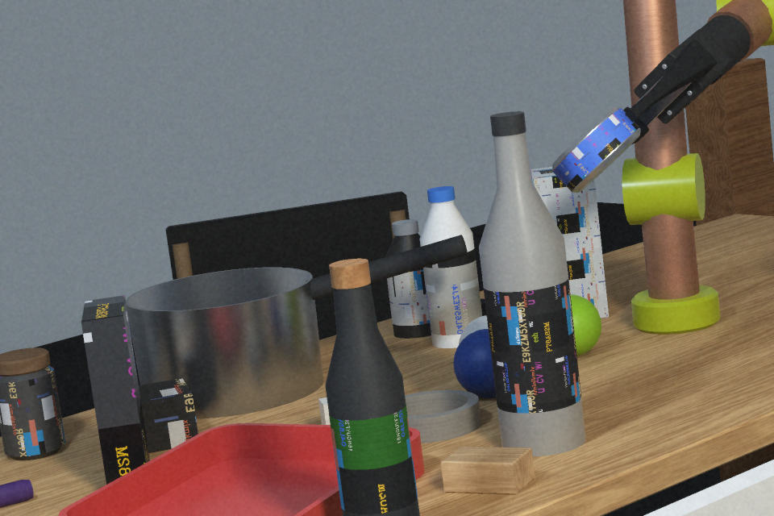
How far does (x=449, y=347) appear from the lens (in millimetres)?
2137

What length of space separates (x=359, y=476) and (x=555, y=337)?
291 mm

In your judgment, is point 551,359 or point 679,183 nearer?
point 551,359

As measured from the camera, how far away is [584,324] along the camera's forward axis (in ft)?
6.560

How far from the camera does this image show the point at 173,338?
6.420 ft

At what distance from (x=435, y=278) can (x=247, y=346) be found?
0.269 metres

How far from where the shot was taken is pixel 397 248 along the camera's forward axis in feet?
7.211

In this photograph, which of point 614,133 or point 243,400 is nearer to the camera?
point 614,133

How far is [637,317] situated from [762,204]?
4.100 ft

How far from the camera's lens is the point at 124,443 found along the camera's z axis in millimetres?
1730

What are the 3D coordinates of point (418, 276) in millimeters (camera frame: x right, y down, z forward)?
(36, 21, 2194)

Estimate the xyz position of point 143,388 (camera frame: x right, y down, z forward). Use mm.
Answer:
(-243, 130, 1914)

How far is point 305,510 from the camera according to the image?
151.3cm

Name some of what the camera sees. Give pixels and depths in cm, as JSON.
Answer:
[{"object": "jar", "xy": [29, 405], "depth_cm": 187.8}, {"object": "block", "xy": [488, 470], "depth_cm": 160.5}]

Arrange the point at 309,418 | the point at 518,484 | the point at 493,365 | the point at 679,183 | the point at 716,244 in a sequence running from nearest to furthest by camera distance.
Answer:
the point at 518,484, the point at 493,365, the point at 309,418, the point at 679,183, the point at 716,244

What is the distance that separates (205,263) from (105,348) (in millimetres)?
1583

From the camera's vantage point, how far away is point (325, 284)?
2016mm

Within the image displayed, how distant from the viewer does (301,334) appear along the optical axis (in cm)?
199.5
